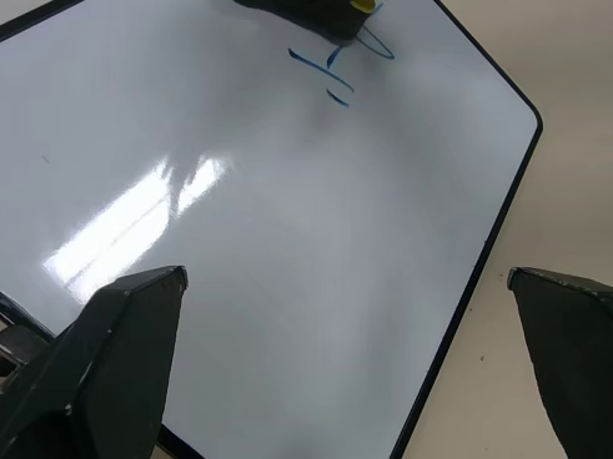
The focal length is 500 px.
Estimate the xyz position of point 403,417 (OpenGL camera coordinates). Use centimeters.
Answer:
(4.0, -7.7, -19.7)

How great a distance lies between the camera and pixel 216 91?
20.5cm

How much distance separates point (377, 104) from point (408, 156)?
0.101 feet

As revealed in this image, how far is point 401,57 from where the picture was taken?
0.886 feet

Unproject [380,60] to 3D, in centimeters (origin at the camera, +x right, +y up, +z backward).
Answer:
(3.9, 8.9, -26.0)

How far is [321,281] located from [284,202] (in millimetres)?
36

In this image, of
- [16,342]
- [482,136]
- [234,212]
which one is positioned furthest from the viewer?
[482,136]

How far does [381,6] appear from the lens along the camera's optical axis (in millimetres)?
273

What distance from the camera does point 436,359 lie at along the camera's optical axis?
0.711ft

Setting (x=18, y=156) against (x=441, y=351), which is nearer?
(x=18, y=156)

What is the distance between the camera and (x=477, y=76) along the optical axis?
0.30 metres

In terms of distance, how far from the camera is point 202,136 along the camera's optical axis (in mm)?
194

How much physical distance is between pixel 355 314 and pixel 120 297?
0.14 metres

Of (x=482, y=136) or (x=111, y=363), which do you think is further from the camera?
(x=482, y=136)

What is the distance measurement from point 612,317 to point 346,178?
0.521 feet

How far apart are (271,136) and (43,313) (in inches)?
4.44

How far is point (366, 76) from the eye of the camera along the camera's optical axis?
0.824 feet

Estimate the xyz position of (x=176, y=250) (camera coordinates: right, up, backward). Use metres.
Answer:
(-0.045, -0.007, -0.173)

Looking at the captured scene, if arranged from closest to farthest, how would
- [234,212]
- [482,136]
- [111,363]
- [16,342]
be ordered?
[111,363] → [16,342] → [234,212] → [482,136]

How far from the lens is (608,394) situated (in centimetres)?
7.1

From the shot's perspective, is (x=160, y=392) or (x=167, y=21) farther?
(x=167, y=21)

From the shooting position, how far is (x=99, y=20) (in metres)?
0.19

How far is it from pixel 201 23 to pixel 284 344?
0.14 m
